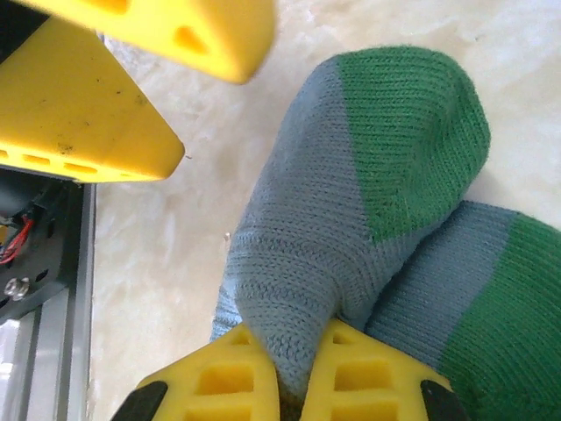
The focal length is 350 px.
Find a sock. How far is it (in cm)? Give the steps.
Location: (380, 148)
Opposite edges: (244, 322), (447, 57)
Apparent size = √((447 - 244)² + (322 - 57)²) = 334 px
True size ≈ 8.0 cm
Distance from the camera = focal length · true size / apparent size = 350 · 8.0 / 334 = 8.4 cm
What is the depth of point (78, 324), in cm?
18.1
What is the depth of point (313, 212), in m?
0.08
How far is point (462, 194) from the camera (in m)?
0.10
